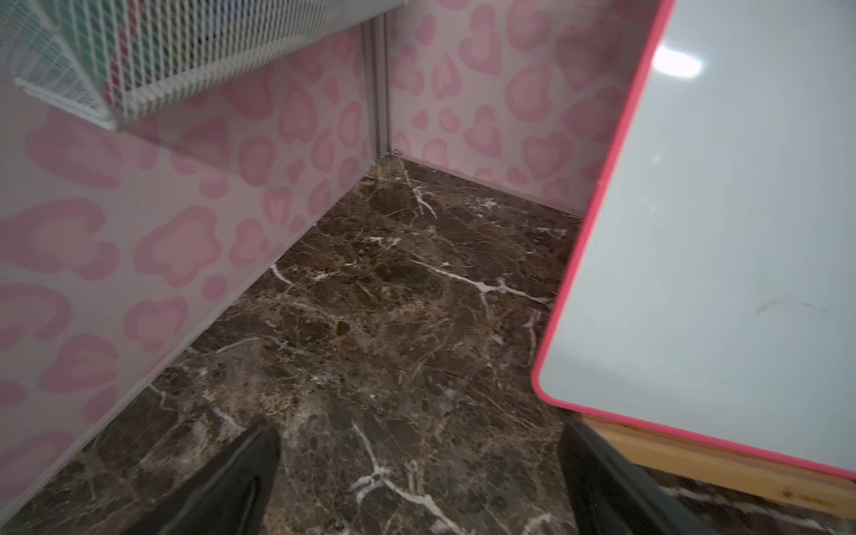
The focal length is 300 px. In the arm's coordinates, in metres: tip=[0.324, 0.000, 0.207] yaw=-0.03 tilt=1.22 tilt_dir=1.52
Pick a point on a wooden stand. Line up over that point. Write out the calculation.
Wooden stand: pixel (655, 446)
Where the gripper would land: (404, 513)
Offset right in the picture ≈ 0.177 m
Offset up in the picture ≈ 0.030 m
Picture right, in the arm's axes = (cos(yaw), sin(yaw)) = (cos(-0.03), sin(-0.03)) = (1.000, -0.030)
Picture up, in the arm's axes = (-sin(yaw), cos(yaw)) = (0.030, 1.000)
Move = offset right × picture right + offset up × picture up = 0.177 × (1.000, -0.030) + 0.030 × (0.030, 1.000) = (0.178, 0.025) m
Target = tip + move = (0.324, 0.000) + (0.178, 0.025) = (0.502, 0.025) m
Distance to move = √(0.178² + 0.025²) = 0.180 m
Lined up already (within 0.02 m)? 0.180 ≥ 0.02, so no
